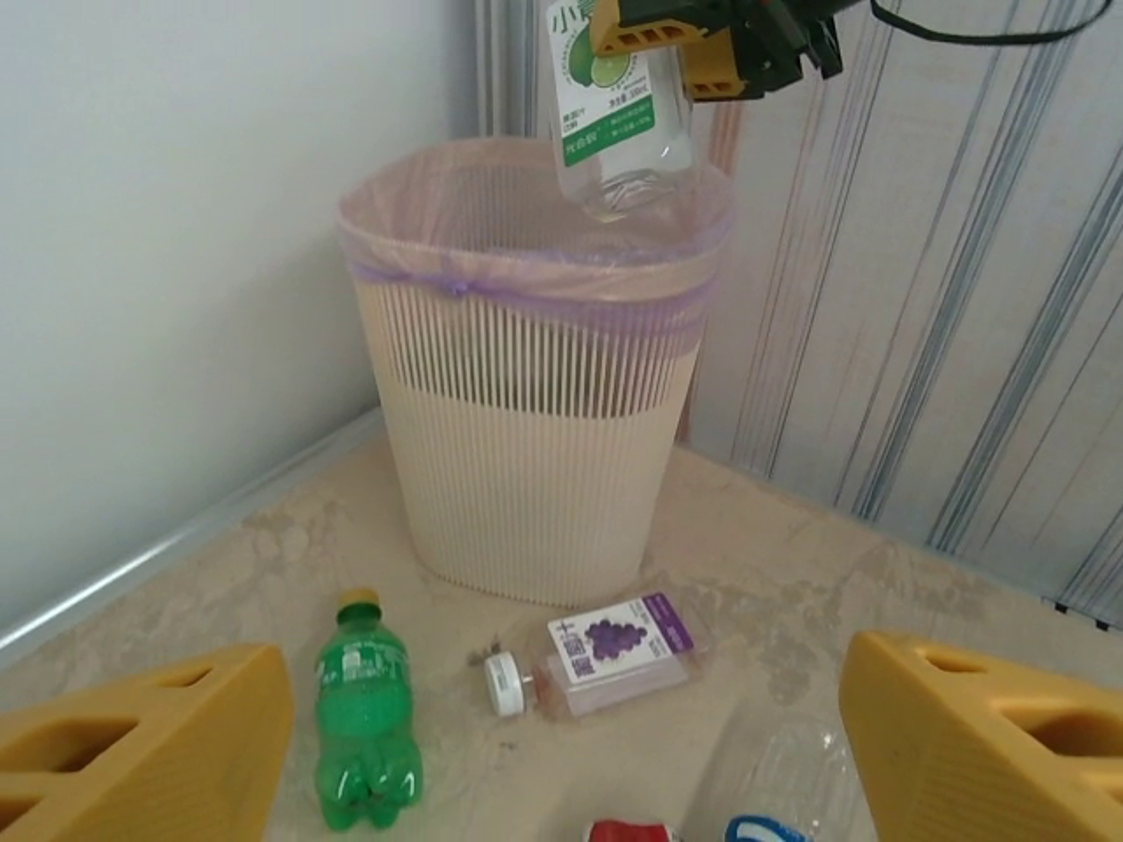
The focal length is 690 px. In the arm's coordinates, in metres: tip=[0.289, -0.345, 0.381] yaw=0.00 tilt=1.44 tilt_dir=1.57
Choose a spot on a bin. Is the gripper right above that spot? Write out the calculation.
Bin: pixel (529, 456)
Where the gripper would land: below the picture
Error right in the picture ≈ -0.013 m
Error up in the picture ≈ 0.299 m
Picture right, in the arm's axes = (cos(yaw), sin(yaw)) = (cos(0.00), sin(0.00)) = (1.000, 0.000)
Picture up, in the arm's axes = (-sin(yaw), cos(yaw)) = (0.000, 1.000)
Move = error right * picture right + error up * picture up = -0.013 * (1.000, 0.000) + 0.299 * (0.000, 1.000) = (-0.013, 0.299) m
Goal = tip + move = (0.289, -0.345) + (-0.013, 0.299) = (0.276, -0.046) m
Distance to move = sqrt((-0.013)^2 + 0.299^2) = 0.299 m
Lined up (within 0.02 m)? 0.299 >= 0.02, so no
